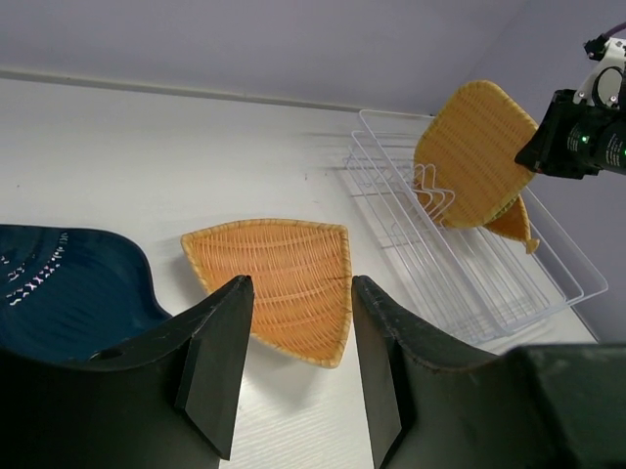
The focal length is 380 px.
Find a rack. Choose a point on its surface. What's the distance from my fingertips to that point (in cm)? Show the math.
Where the fingertips would meet: at (300, 281), depth ≈ 14.9 cm
Rack: at (476, 285), depth ≈ 65.4 cm
Ahead = object depth - fingertip depth = 65.4 - 14.9 = 50.5 cm
Right of the fingertips ≈ 28.2 cm
Down from the fingertips ≈ 6.3 cm
Distance = √(ahead² + right² + down²) = √(50.5² + 28.2² + 6.3²) = 58.2 cm
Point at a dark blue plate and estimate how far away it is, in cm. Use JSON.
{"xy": [76, 293], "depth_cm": 36.9}
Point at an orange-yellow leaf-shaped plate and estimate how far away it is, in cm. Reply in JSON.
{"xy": [296, 261], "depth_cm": 48.2}
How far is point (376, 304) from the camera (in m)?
0.108
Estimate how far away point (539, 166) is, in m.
0.473
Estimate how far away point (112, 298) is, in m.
0.380
